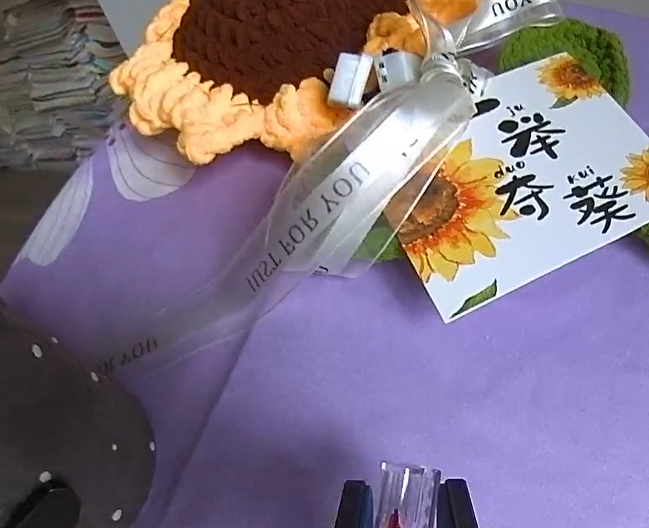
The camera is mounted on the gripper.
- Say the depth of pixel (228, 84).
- About 23.8 cm.
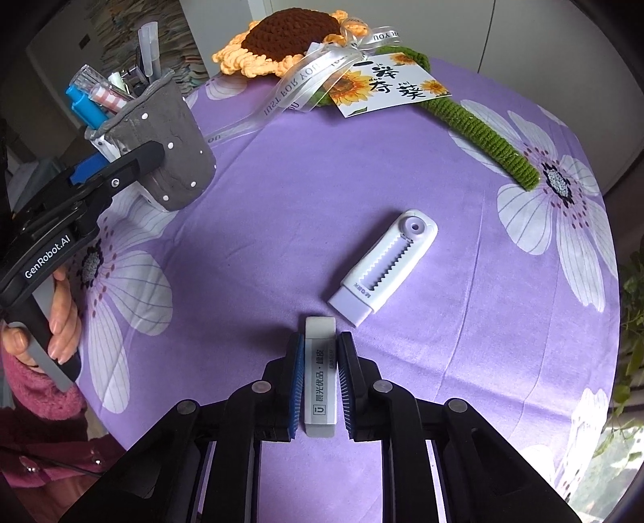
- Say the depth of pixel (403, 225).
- About 13.0 cm.
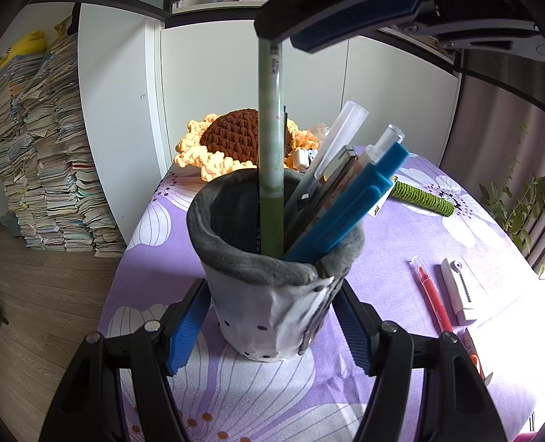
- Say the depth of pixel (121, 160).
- About 52.6 cm.
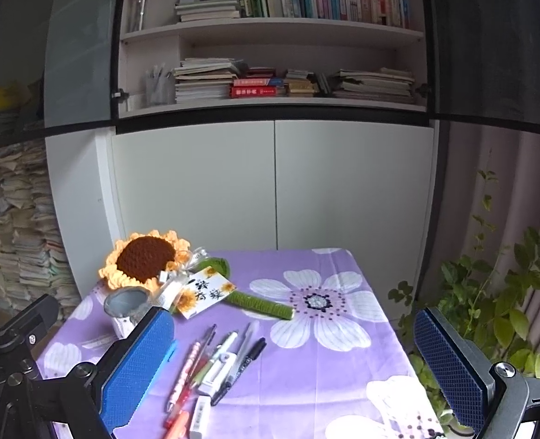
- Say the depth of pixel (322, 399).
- About 29.6 cm.
